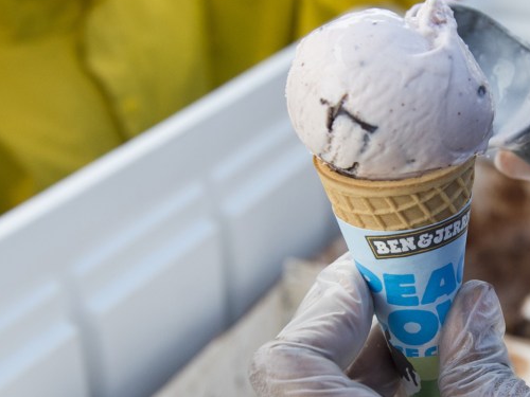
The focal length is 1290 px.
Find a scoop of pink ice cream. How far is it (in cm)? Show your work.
Pixel: (390, 93)
Edges: (286, 85), (492, 100)
Size in pixels = √((492 - 286)² + (100 - 85)²) = 207 px
Physical size ≈ 6.2 cm
Depth = focal length × physical size / size in pixels = 1290 × 6.2 / 207 = 38.6 cm
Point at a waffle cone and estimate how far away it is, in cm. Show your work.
Pixel: (398, 197)
Edges: (330, 199), (470, 195)
Size in pixels = √((470 - 330)² + (199 - 195)²) = 140 px
Physical size ≈ 4.4 cm
Depth = focal length × physical size / size in pixels = 1290 × 4.4 / 140 = 40.5 cm
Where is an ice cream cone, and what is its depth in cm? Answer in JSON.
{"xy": [407, 260], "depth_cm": 42.2}
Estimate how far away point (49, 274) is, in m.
0.62
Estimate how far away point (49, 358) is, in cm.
62.7
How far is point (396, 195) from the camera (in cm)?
40.1
